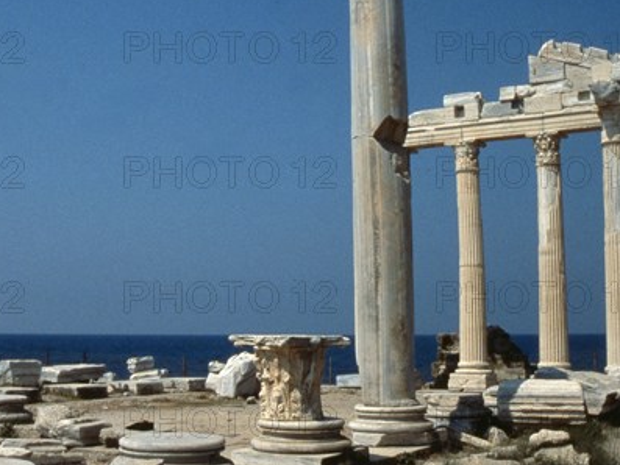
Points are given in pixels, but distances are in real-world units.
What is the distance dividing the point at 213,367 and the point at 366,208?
17.2 meters

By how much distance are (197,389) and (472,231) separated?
28.7ft

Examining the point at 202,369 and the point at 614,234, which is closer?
the point at 614,234

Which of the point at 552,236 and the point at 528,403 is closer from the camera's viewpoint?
the point at 528,403

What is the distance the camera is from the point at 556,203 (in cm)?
2579

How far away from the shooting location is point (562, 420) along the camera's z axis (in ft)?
53.0

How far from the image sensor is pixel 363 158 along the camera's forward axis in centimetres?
1450

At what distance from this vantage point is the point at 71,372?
87.3 feet

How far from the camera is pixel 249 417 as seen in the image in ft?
66.8

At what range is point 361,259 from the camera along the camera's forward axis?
1457 cm

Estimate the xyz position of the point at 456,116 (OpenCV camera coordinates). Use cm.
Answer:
(404, -321, 2723)

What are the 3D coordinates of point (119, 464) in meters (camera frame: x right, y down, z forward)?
(-1.83, 2.23, 9.46)

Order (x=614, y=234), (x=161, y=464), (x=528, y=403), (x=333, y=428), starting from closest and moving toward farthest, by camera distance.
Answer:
(x=161, y=464)
(x=333, y=428)
(x=528, y=403)
(x=614, y=234)

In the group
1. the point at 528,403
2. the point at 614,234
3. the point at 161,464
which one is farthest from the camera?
the point at 614,234

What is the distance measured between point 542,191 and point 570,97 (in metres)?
2.51

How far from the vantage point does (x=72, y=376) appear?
87.7 ft

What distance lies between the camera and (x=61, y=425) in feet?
48.7

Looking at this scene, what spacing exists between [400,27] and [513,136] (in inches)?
476

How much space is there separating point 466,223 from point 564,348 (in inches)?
167

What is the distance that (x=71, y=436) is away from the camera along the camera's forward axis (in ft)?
47.8

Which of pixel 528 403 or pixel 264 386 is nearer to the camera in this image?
pixel 264 386

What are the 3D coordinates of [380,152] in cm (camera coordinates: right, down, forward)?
(103, -118, 1444)

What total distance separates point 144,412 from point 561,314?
438 inches
